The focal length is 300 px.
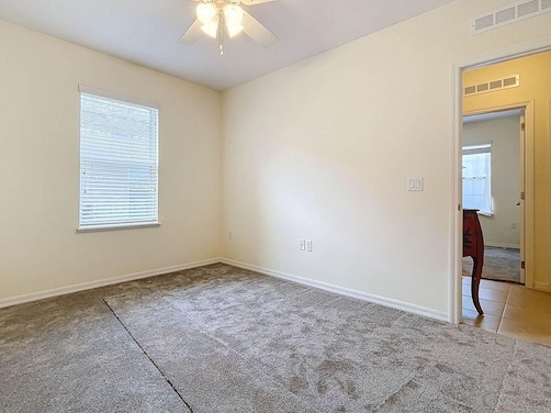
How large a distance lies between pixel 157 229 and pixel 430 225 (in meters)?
3.18

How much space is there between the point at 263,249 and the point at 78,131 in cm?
271

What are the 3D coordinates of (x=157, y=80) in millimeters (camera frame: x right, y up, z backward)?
(-1599, 1700, -3790)

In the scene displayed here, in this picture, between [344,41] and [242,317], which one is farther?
[344,41]

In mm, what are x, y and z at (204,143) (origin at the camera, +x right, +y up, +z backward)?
(-1106, 982, -4451)

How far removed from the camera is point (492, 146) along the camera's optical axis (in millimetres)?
6868

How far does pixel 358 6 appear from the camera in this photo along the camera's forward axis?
2553 mm

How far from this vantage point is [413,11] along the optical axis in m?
2.68

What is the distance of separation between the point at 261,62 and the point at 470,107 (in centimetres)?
289

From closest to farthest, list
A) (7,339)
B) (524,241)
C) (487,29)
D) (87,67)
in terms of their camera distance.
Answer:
(7,339), (487,29), (87,67), (524,241)

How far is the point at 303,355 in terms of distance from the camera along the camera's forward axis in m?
2.07

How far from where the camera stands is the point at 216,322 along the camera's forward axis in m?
2.53

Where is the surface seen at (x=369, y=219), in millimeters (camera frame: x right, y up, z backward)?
(948, -119, -3167)

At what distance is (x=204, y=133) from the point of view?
4.44m

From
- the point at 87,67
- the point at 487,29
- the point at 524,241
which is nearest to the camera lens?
the point at 487,29

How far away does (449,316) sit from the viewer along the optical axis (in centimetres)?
270

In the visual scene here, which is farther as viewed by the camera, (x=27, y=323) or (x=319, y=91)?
(x=319, y=91)

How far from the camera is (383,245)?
3.08 metres

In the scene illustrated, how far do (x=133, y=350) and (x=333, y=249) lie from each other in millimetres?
2219

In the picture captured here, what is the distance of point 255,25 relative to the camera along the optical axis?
7.17 ft

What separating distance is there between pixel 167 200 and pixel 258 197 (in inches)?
50.3

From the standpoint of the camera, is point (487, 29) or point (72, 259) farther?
point (72, 259)

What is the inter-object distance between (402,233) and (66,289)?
3515 millimetres
